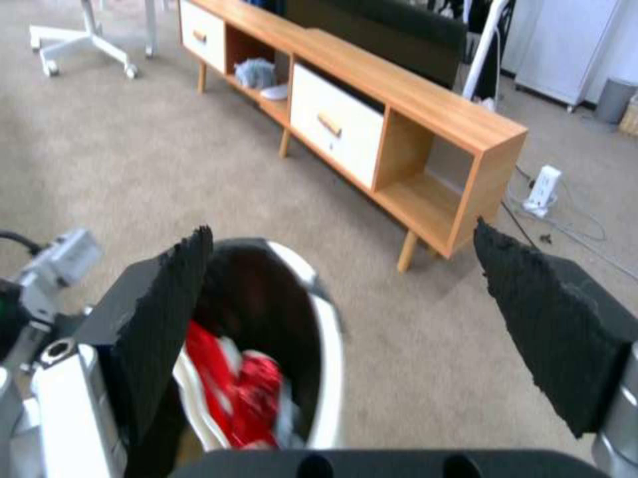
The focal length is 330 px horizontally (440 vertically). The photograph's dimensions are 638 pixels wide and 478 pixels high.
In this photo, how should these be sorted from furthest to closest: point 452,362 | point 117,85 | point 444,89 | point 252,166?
point 117,85 → point 252,166 → point 444,89 → point 452,362

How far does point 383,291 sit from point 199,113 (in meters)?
1.217

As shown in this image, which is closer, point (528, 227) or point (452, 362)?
point (452, 362)

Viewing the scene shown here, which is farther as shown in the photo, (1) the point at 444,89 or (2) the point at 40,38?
(2) the point at 40,38

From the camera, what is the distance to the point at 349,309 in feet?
3.078

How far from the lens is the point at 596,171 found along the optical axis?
2002 millimetres

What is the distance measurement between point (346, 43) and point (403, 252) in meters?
0.778

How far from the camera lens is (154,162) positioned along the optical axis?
1.290 metres

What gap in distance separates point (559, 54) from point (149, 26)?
3394 millimetres

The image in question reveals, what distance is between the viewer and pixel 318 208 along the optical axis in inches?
49.39

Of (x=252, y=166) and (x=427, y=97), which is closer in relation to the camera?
(x=427, y=97)

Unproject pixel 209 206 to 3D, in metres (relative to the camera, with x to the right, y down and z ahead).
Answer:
(-0.393, -0.096, 1.161)

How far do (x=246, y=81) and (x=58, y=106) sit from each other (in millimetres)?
870

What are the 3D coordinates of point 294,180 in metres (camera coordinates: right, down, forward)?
(-0.105, -0.194, 1.371)

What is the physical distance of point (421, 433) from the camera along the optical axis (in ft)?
2.369

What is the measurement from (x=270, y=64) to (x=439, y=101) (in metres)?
0.876

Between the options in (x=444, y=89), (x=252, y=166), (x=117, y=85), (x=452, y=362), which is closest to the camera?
(x=452, y=362)

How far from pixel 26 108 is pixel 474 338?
1.925 m

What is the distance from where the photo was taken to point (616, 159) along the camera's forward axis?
2.211 m

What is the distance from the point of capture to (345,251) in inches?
43.68

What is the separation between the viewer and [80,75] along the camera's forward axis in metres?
1.781

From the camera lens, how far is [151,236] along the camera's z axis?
100.9cm

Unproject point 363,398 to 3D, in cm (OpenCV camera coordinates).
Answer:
(10.2, 27.6, 76.1)
